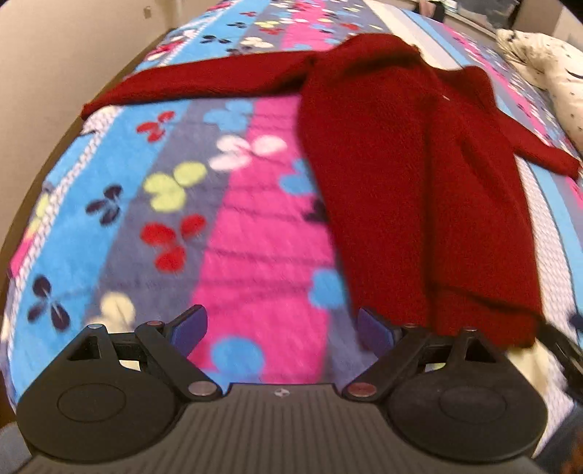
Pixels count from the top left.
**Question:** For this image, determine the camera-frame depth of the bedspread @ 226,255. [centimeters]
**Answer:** 21.1 cm.

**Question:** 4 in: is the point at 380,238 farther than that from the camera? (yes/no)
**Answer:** Yes.

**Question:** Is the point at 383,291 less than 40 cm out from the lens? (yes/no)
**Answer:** Yes.

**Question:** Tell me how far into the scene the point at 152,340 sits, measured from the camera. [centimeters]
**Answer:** 8.1 cm.

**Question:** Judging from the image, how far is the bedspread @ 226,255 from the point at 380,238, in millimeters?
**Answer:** 126 mm.

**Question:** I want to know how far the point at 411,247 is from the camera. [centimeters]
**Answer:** 21.0 cm.

